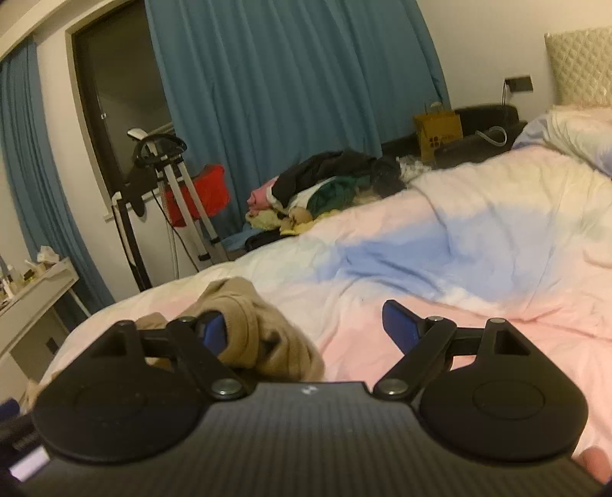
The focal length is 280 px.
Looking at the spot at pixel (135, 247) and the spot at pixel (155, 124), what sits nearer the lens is the spot at pixel (135, 247).
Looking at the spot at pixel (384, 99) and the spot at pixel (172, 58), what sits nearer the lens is the spot at pixel (172, 58).
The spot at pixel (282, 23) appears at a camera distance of 1.28m.
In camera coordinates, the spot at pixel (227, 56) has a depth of 1.29m.
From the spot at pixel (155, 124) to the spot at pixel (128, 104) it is 0.27m.
